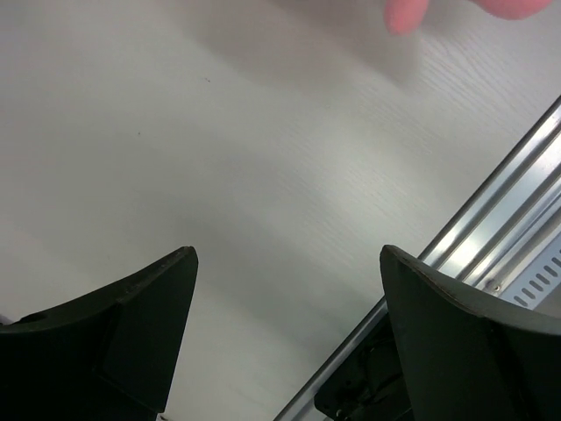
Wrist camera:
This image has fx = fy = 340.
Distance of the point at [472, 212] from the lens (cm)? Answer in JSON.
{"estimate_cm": 34.1}
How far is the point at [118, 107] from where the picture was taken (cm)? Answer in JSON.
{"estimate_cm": 32.9}
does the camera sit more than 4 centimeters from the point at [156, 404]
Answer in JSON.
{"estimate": true}
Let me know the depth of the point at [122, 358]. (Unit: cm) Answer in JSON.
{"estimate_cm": 8.5}
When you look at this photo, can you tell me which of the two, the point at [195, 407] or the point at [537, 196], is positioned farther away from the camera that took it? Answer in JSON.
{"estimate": "point at [195, 407]"}
